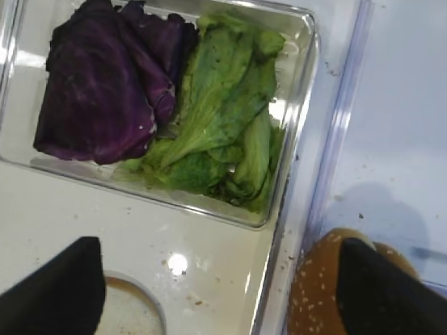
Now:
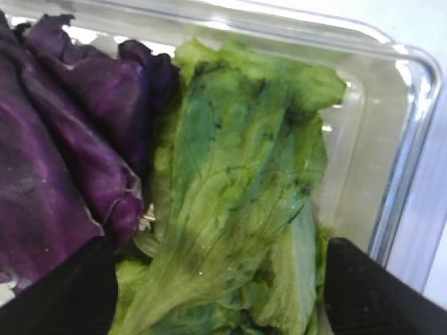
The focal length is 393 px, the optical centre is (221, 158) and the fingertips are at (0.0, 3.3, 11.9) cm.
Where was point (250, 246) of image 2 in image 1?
[232, 123]
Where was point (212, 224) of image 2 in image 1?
[212, 109]
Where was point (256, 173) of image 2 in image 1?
[236, 82]
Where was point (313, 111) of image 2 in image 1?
[268, 55]
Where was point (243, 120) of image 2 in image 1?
[231, 56]
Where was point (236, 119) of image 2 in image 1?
[227, 56]
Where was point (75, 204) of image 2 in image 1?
[140, 95]
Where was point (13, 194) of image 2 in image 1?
[109, 86]
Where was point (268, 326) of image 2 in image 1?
[242, 182]
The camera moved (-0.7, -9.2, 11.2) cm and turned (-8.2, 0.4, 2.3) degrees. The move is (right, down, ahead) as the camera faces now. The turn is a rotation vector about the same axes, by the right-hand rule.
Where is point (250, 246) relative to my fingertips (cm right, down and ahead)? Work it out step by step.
In image 1: (232, 123)
Lens distortion: small
With the camera's turn undone = (232, 123) rotated by (8.2, -0.4, -2.3) degrees = (227, 65)
Disparity in y = 65 - 246 = -181 px
Pixels from centre = 65 - 158 = -93 px
Depth = (focal length · move down - pixels from centre · move ahead) / disparity = (393 · (-9.2) - (-93) · 11.2) / (-181) = (-3615.6 - (-1041.6)) / (-181) = -2574 / (-181) = 14.2 cm
Right of the camera = (x - centre x) · depth / focal length = (250 - 221) · 14.2 / 393 = 1.0 cm
Down from the camera = (y - centre y) · depth / focal length = (246 - 158) · 14.2 / 393 = 3.2 cm
Offset = (right, down, depth) - fingertips = (1.0, 3.2, 14.2) - (0.0, 3.3, 11.9) = (1.0, -0.1, 2.3) cm
Between the fingers? no
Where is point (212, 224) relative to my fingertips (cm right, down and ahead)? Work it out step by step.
In image 1: (212, 109)
Lens distortion: small
With the camera's turn undone = (212, 109) rotated by (8.2, -0.4, -2.3) degrees = (206, 51)
Disparity in y = 51 - 224 = -173 px
Pixels from centre = 51 - 158 = -107 px
Depth = (focal length · move down - pixels from centre · move ahead) / disparity = (393 · (-9.2) - (-107) · 11.2) / (-173) = (-3615.6 - (-1198.4)) / (-173) = -2417.2 / (-173) = 14.0 cm
Right of the camera = (x - centre x) · depth / focal length = (212 - 221) · 14.0 / 393 = -0.3 cm
Down from the camera = (y - centre y) · depth / focal length = (224 - 158) · 14.0 / 393 = 2.4 cm
Offset = (right, down, depth) - fingertips = (-0.3, 2.4, 14.0) - (0.0, 3.3, 11.9) = (-0.3, -0.9, 2.1) cm
Between the fingers? no
